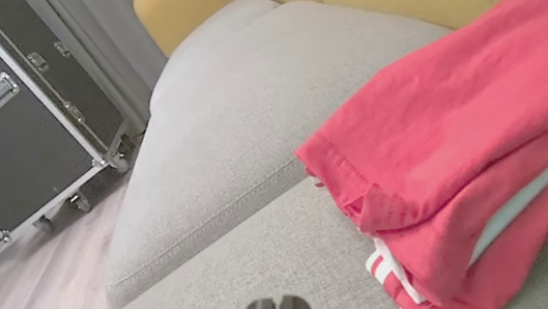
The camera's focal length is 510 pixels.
please estimate depth for point (340, 74)
65.9 centimeters.
point (111, 37) vs point (458, 37), which is further away
Point (111, 37).
Say whether point (214, 90) sits closer to the lens than point (80, 130) does. Write 1 for yes and 0 for no.
1
Check which of point (71, 247) and point (280, 185) is farther from the camera.
Point (71, 247).
How far is point (340, 74) from point (280, 185)?
16.2 centimeters.
From point (111, 37), how far is point (214, 90)?
282.9 centimeters.
